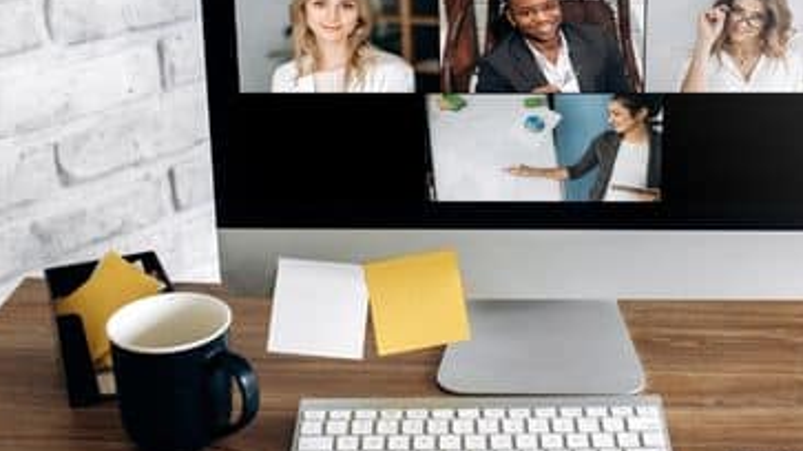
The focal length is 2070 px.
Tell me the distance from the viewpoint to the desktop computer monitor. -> 1.57 m
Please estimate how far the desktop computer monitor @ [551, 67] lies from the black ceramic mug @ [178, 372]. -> 0.36 m
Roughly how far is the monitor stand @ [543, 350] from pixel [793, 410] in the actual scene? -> 0.20 m
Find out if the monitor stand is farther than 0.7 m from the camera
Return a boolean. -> True
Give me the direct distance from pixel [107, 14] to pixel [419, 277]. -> 0.55 m
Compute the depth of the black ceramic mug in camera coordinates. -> 1.50 m
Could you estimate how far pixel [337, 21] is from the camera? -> 1.56 m
